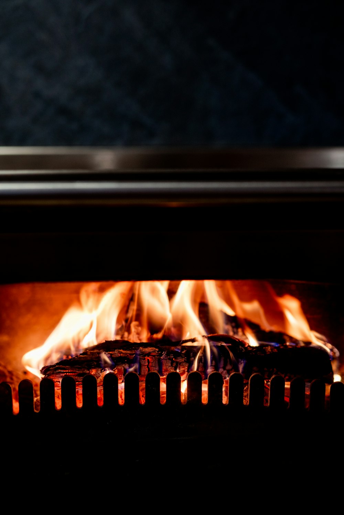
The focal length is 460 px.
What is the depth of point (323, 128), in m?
0.791
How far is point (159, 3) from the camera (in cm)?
75.1
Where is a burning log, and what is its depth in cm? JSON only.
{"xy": [195, 359], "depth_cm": 54.7}
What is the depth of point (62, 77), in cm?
75.7
